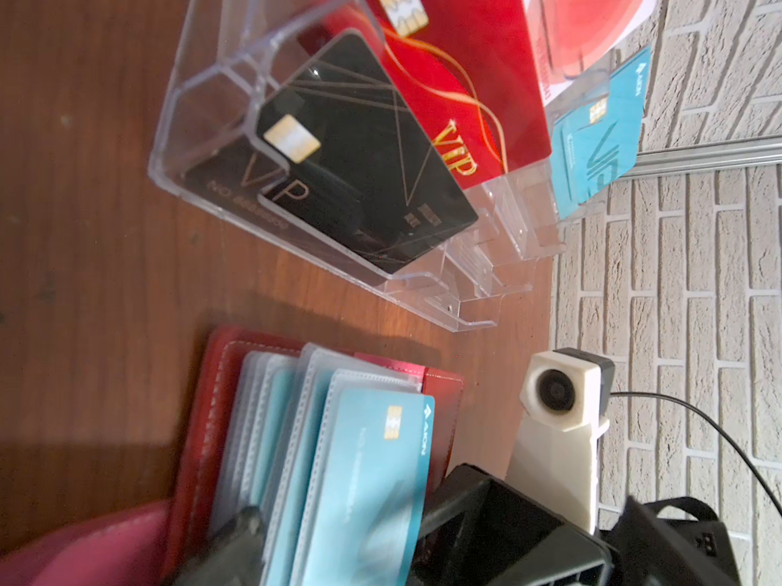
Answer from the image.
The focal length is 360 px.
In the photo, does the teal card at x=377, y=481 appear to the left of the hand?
Yes
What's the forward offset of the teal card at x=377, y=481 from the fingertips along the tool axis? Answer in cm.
2.5 cm
